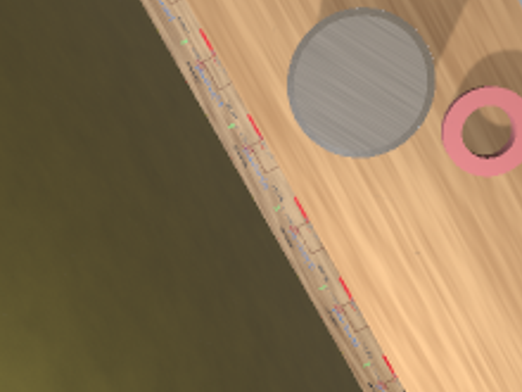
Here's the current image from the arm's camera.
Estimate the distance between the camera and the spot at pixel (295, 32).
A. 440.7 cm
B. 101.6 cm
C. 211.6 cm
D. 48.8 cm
D. 48.8 cm

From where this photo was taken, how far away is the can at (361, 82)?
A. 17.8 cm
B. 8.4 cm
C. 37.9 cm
C. 37.9 cm

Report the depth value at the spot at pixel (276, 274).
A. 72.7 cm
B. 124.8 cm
B. 124.8 cm

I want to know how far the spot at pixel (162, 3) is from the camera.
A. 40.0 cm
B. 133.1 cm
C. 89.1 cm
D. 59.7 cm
B. 133.1 cm

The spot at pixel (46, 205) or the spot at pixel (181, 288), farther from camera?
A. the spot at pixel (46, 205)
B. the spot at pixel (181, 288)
B. the spot at pixel (181, 288)

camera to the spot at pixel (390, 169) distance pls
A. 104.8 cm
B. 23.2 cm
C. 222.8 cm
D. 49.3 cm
D. 49.3 cm

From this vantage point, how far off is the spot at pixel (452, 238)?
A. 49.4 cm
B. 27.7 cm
A. 49.4 cm

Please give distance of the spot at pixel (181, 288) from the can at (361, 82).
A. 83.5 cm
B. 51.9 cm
B. 51.9 cm

